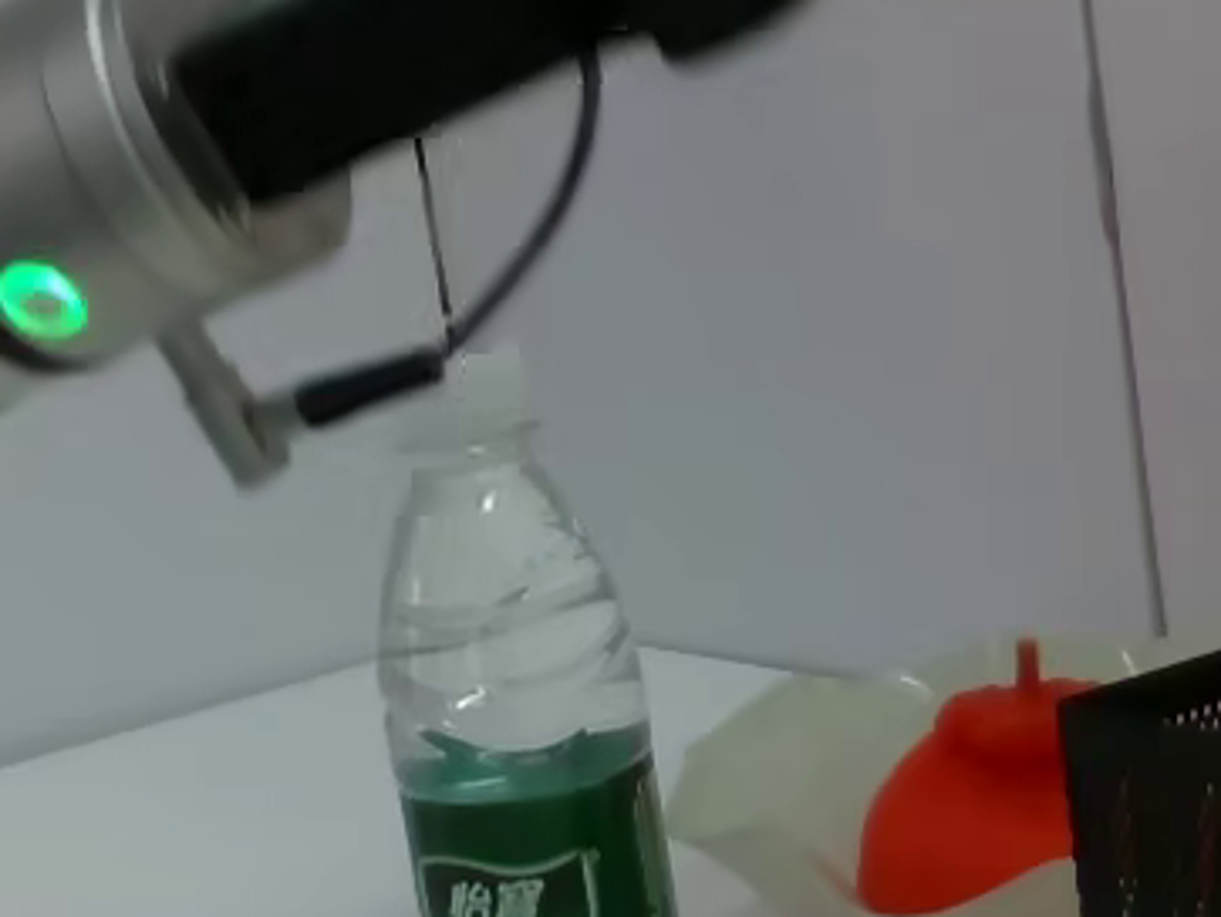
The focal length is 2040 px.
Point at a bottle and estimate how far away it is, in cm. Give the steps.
Position in the image: (537, 824)
Opposite edges: (402, 806), (651, 761)
Span in pixels = √((651 - 402)² + (806 - 761)²) = 253 px
Actual span ≈ 5.6 cm
Distance = focal length · actual span / span in pixels = 2040 · 5.6 / 253 = 45.2 cm
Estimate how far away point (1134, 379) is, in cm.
65.0
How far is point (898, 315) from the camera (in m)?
0.74
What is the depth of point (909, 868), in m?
0.48
